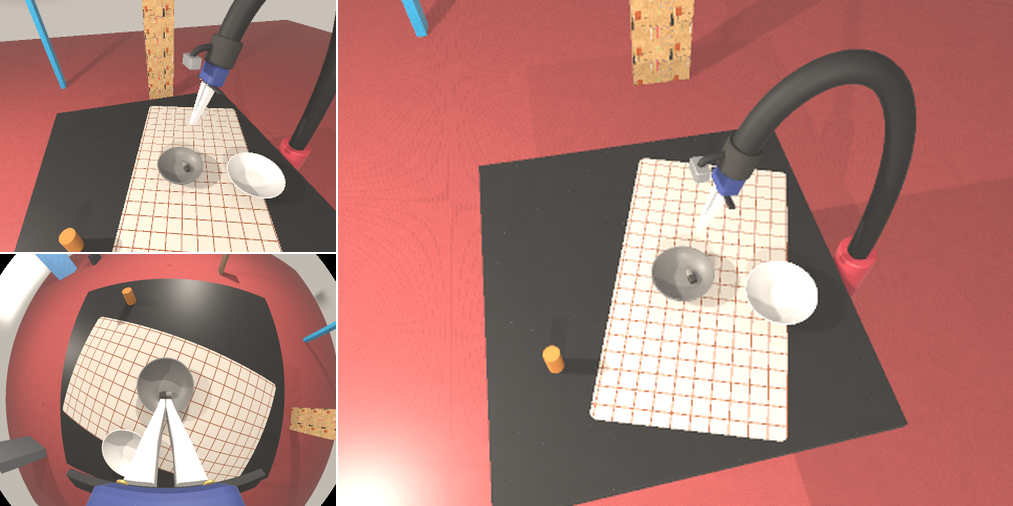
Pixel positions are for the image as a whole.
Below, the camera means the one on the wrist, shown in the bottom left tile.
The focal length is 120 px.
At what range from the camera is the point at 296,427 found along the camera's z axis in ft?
2.506

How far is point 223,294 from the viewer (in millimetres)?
366

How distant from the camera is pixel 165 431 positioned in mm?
317

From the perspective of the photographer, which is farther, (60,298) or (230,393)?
(60,298)

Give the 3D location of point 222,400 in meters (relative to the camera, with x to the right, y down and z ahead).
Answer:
(0.153, 0.056, 0.321)

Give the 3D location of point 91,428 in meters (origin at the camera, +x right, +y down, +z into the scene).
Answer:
(-0.249, 0.157, 0.325)

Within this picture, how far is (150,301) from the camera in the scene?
370 millimetres

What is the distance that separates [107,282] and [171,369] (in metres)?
1.832

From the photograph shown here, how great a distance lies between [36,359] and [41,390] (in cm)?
57.2

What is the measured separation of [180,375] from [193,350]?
8.3 cm

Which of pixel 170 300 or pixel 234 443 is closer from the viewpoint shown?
pixel 234 443

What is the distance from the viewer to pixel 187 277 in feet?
3.755

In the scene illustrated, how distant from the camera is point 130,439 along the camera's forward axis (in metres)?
0.313

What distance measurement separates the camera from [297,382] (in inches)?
36.73

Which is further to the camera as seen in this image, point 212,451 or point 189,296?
point 189,296

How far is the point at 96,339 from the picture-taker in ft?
1.183

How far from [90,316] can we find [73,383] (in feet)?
0.898
